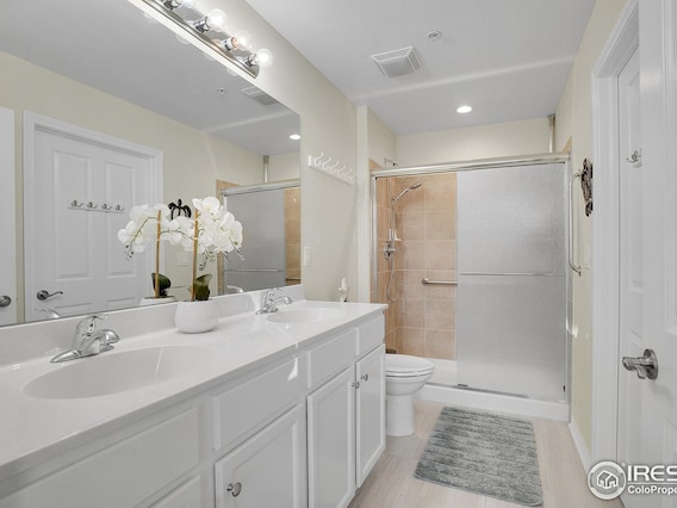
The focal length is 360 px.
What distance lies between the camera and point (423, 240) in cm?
380

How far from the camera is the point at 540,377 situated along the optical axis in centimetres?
263

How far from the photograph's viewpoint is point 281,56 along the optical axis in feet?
6.96

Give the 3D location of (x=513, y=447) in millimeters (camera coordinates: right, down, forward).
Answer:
(1063, 1176, 2143)

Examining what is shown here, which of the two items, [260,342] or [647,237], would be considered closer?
[647,237]

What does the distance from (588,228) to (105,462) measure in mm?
2274

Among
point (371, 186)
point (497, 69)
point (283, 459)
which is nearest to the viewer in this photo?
point (283, 459)

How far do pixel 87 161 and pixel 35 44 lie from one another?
0.33m

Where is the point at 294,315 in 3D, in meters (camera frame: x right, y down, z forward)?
(-0.23, 0.32, 1.91)

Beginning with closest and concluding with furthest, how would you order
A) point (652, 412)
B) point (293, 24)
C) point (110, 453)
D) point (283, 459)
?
point (110, 453) < point (652, 412) < point (283, 459) < point (293, 24)

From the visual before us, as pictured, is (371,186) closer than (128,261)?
No

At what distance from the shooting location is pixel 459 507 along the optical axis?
5.44 feet

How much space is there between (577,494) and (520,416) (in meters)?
0.87

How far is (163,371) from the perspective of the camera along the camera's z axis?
110 cm

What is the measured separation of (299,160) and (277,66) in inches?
21.0

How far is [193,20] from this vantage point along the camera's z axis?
1.54 metres

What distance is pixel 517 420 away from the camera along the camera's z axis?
251 cm

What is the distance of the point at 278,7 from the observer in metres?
1.88

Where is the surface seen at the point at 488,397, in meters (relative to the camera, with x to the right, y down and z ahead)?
(1.15, 1.10, 2.72)

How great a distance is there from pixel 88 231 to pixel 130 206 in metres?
0.16

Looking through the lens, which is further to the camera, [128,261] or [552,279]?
[552,279]

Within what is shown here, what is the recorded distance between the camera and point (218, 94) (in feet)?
5.64

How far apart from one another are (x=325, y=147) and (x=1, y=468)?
2.28 metres
